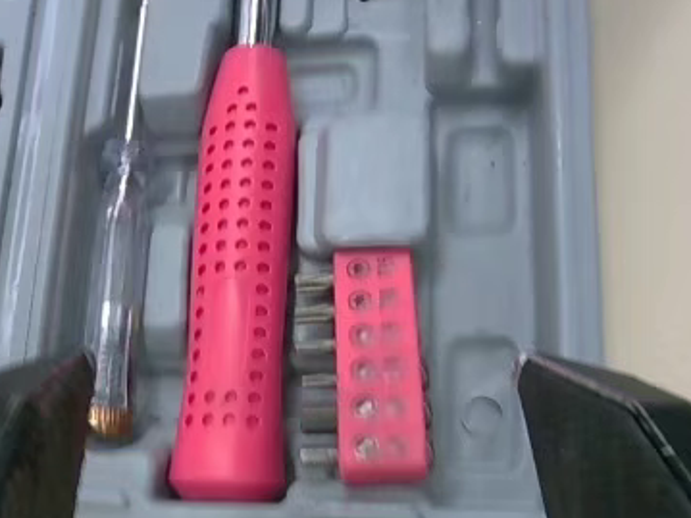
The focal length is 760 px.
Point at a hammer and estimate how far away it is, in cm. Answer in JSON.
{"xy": [237, 259], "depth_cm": 15.9}
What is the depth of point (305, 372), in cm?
15.8
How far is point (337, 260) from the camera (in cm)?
15.6
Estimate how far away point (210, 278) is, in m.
0.161
